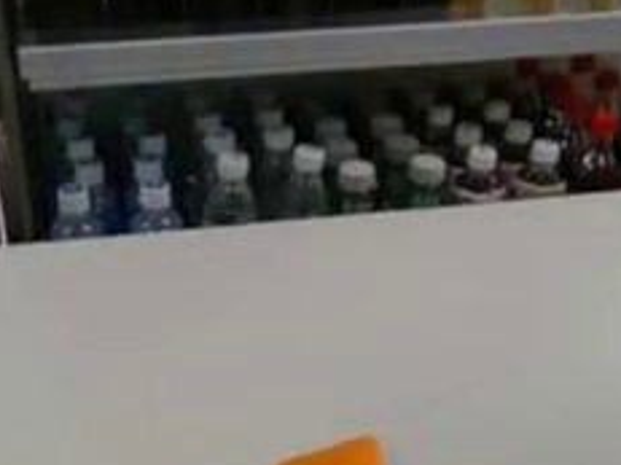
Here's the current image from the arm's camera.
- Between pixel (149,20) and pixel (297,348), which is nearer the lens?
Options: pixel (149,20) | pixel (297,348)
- pixel (297,348)
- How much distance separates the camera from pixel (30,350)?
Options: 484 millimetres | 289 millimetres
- 289 millimetres
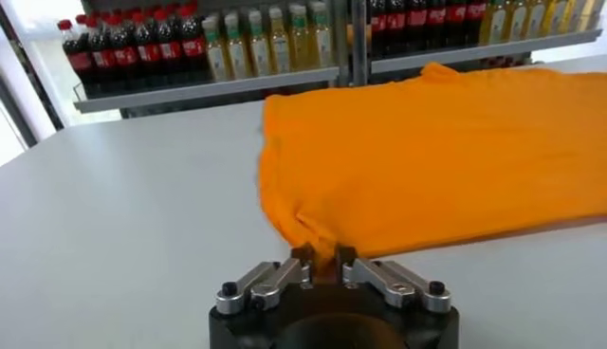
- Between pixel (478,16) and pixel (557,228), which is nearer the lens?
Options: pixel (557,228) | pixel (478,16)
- pixel (557,228)
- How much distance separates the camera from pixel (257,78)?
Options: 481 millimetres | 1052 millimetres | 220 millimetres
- 1052 millimetres
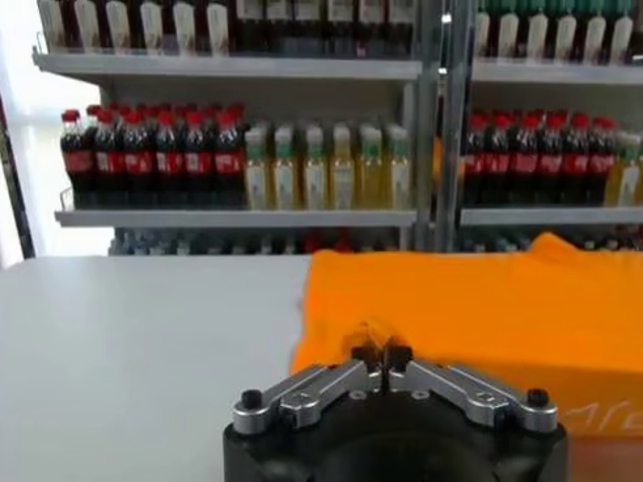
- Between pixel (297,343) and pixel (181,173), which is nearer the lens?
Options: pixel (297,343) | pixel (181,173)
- pixel (297,343)
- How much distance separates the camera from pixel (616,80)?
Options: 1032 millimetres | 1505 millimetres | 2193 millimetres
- 1032 millimetres
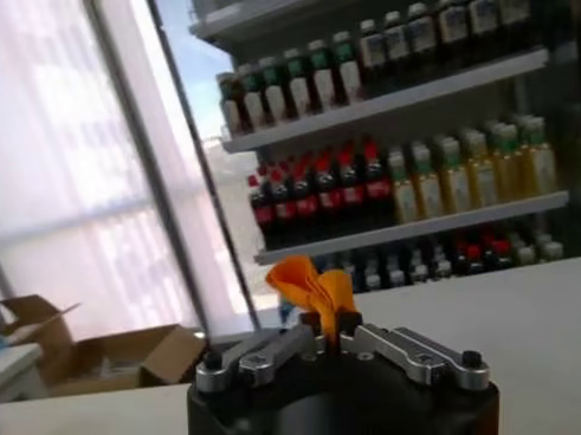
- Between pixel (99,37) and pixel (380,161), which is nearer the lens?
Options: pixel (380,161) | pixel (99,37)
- pixel (380,161)
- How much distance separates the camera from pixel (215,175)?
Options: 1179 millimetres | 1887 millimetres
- 1887 millimetres
